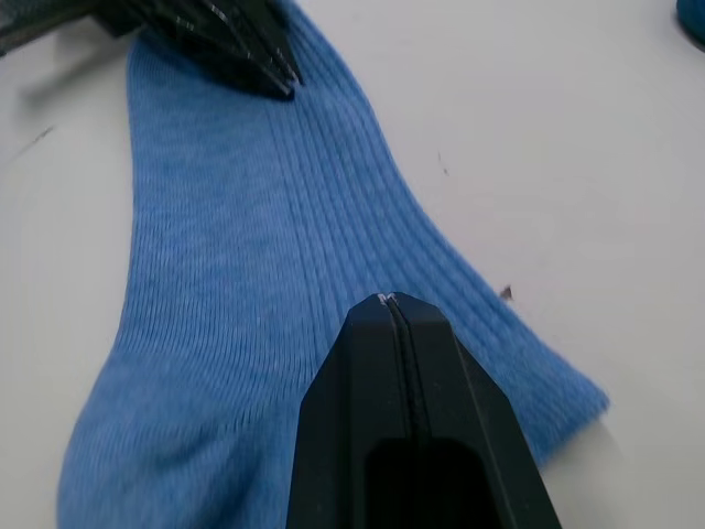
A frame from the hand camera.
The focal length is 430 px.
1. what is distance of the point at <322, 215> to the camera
118 mm
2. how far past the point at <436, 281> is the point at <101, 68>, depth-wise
49 mm
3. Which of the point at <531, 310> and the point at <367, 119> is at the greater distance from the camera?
the point at <367, 119>
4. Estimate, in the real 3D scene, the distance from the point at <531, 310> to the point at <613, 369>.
20 mm
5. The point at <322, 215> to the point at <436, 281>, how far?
36 mm
